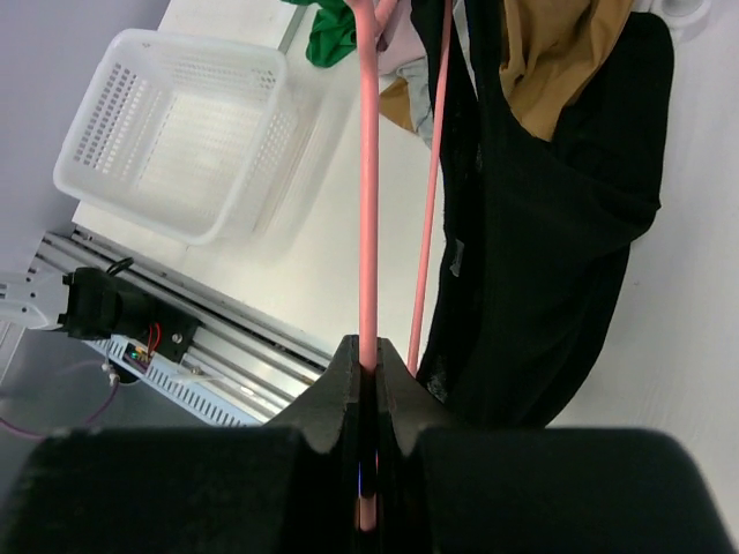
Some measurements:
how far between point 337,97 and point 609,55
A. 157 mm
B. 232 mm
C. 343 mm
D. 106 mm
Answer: C
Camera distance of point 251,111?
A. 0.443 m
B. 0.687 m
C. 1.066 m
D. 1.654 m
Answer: B
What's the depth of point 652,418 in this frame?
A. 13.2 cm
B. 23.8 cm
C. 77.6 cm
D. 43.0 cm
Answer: D
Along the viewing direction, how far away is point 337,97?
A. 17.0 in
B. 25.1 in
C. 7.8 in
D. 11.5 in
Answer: B
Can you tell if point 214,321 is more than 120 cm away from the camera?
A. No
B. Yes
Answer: A
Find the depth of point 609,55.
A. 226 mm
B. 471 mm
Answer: B
